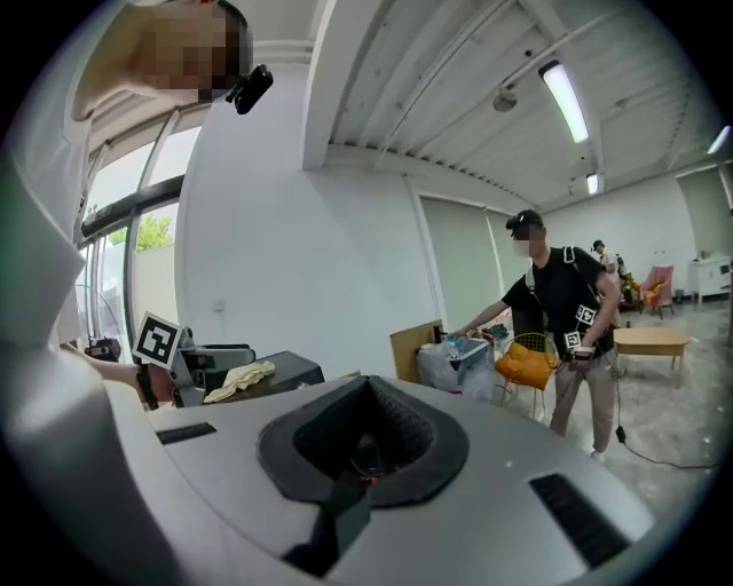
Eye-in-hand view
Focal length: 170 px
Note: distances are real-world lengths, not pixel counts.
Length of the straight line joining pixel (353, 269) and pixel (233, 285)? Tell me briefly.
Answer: I get 0.99 m.
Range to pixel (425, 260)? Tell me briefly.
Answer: I'd estimate 1.80 m.
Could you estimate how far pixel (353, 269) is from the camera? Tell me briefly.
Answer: About 1.50 m from the camera.
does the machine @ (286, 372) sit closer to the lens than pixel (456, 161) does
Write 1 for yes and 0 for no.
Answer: 1
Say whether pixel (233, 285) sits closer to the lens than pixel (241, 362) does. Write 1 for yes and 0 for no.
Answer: 0
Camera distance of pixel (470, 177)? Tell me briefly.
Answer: That's 2.17 m.
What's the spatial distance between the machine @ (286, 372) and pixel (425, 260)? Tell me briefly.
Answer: Estimated: 1.64 m.
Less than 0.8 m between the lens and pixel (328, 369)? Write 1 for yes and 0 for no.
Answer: 0
